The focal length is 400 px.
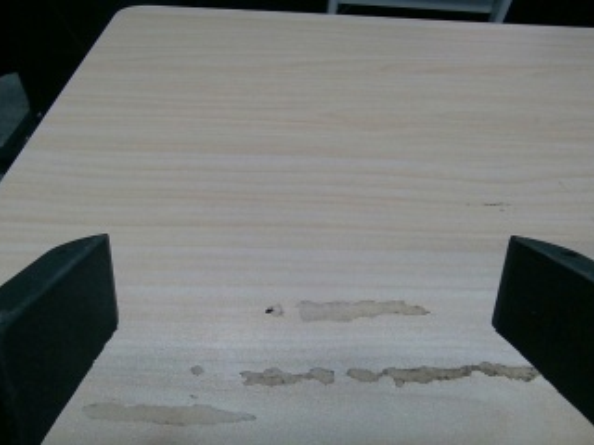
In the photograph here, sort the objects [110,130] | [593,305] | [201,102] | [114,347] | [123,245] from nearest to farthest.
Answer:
1. [593,305]
2. [114,347]
3. [123,245]
4. [110,130]
5. [201,102]

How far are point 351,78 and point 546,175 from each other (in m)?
0.133

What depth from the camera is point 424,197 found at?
0.196 metres

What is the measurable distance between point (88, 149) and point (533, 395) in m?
0.213

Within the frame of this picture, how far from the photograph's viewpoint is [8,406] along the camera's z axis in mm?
54

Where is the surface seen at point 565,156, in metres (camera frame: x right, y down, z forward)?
(0.148, -0.036, 0.233)

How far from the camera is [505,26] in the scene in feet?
1.257

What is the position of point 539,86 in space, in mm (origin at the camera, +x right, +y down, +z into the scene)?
(171, -96, 295)

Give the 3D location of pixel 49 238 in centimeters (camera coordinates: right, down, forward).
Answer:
(-10.0, 0.6, 15.5)

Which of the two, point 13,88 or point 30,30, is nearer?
point 30,30

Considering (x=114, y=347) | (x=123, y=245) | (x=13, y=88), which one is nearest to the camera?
(x=114, y=347)

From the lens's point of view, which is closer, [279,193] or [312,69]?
[279,193]

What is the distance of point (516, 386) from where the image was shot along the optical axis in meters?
0.133

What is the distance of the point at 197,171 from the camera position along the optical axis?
193mm

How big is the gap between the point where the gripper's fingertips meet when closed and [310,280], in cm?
4.3

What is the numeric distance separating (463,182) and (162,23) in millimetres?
268

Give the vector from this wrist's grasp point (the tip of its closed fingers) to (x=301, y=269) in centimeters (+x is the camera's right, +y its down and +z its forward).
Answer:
(0.0, 1.1, 4.3)

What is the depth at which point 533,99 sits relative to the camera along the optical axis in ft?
0.920

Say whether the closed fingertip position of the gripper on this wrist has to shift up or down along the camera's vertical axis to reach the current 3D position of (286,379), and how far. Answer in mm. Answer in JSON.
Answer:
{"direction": "down", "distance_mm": 42}

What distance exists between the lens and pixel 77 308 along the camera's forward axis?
7.0 cm

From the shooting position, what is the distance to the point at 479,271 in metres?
0.166

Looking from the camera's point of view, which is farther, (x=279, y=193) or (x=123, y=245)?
(x=279, y=193)

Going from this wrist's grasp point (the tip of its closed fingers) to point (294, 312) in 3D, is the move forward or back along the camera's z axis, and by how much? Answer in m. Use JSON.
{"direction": "forward", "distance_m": 0.030}

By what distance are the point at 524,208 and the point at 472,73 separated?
14.8cm

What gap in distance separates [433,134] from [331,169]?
0.073 meters

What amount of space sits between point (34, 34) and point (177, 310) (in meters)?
1.256

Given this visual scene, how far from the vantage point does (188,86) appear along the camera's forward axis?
0.827 ft
